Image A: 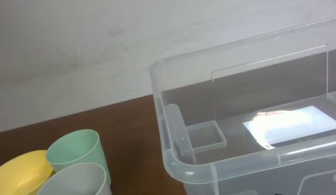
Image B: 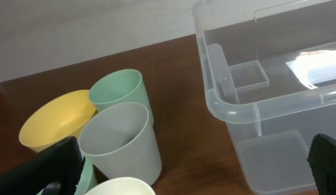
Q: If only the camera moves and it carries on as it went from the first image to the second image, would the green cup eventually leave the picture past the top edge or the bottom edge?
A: the top edge
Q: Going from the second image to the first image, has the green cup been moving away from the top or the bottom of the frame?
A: the top
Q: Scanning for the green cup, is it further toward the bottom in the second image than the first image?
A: no
